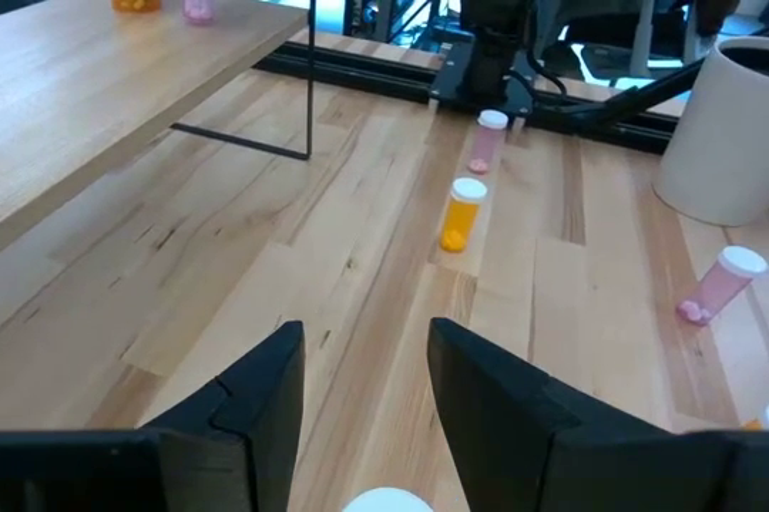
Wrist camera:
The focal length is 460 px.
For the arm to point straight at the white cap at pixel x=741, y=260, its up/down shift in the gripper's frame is 55 mm down.
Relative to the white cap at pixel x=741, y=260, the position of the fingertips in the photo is lower.
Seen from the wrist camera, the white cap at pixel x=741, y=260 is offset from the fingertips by 285 mm right.
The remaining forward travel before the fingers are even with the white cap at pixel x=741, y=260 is 208 mm.
